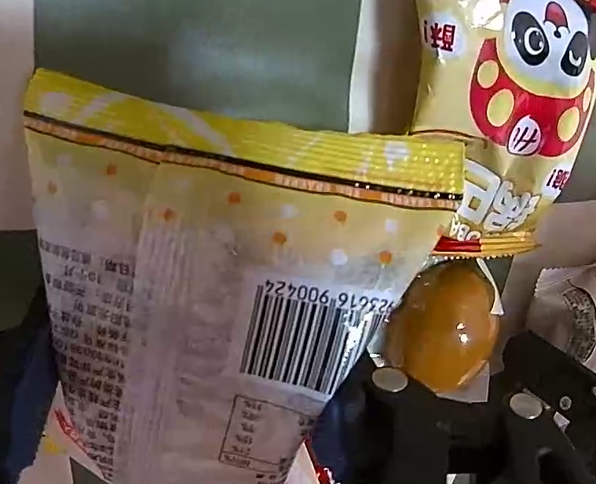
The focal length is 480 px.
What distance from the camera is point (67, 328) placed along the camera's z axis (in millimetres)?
90

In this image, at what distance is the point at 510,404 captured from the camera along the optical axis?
0.089 meters

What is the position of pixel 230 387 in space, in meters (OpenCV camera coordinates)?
(-0.012, 0.029, 0.094)

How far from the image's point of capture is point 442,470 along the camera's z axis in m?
0.071

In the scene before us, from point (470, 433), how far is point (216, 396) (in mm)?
52

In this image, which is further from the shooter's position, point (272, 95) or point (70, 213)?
point (272, 95)

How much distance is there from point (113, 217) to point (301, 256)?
0.109 feet

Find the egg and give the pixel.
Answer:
(446, 326)

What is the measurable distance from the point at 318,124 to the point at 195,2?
0.047 metres

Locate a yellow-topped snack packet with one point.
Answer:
[214,256]

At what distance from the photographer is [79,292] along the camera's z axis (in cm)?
8.7

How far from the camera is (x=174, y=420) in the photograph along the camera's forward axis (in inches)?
3.83

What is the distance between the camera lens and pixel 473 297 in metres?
0.151

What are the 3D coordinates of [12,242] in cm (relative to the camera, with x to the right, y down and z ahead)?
(-7.6, 0.2, 11.6)

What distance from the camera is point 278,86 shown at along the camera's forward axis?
0.126m

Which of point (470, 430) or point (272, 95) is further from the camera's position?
point (272, 95)

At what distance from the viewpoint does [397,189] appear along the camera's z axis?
0.081 meters

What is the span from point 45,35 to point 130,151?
0.173ft
